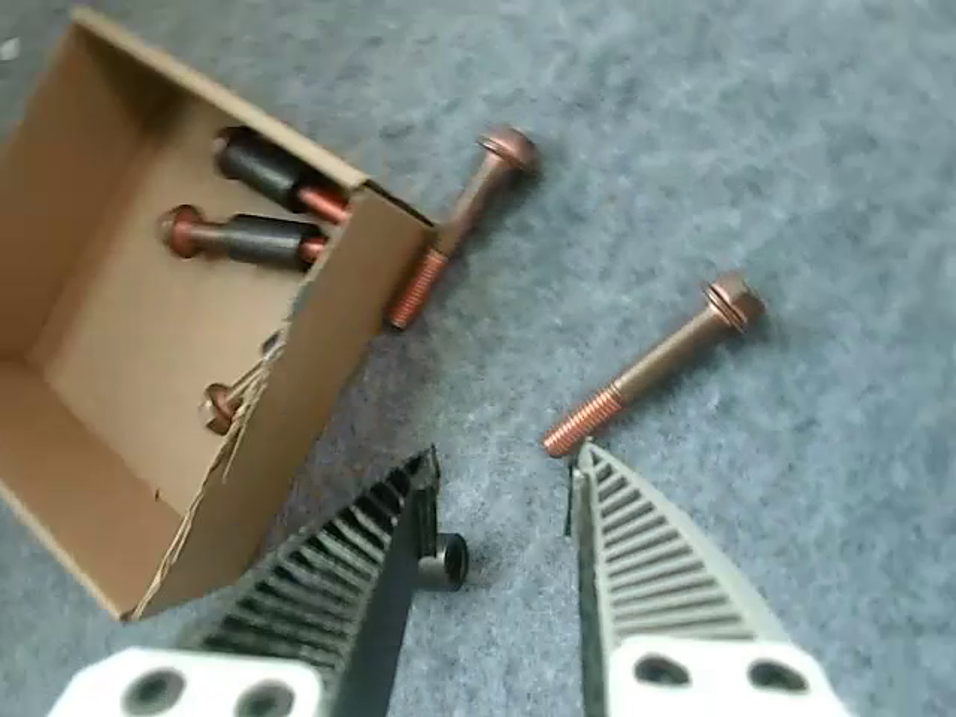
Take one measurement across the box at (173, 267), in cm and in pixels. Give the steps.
Physical size ~ 15.5 cm
Endpoints: (28, 525), (261, 112)
Size in pixels = sqrt((261 - 28)**2 + (525 - 112)**2) = 474 px
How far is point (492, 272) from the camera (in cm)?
22.4
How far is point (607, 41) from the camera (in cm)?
21.7
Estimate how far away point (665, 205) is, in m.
0.204
